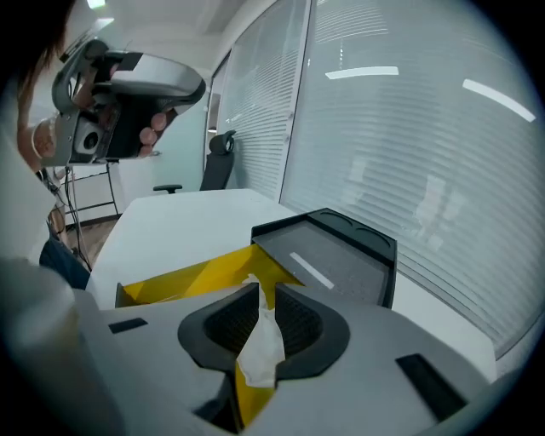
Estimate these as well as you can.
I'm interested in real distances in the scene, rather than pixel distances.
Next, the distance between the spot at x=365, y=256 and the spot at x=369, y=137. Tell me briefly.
Around 32 centimetres.
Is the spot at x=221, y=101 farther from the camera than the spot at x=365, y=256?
yes
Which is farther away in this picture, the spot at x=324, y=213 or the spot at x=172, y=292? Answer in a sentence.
The farther one is the spot at x=324, y=213.
